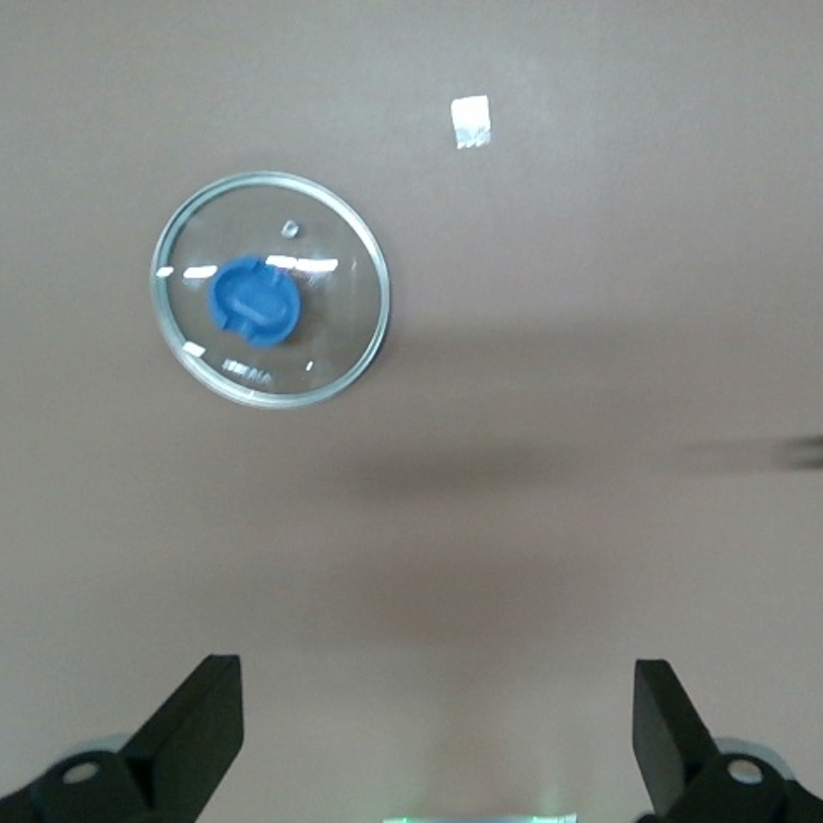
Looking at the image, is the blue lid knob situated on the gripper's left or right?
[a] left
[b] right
a
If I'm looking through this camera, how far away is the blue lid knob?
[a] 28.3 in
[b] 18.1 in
b
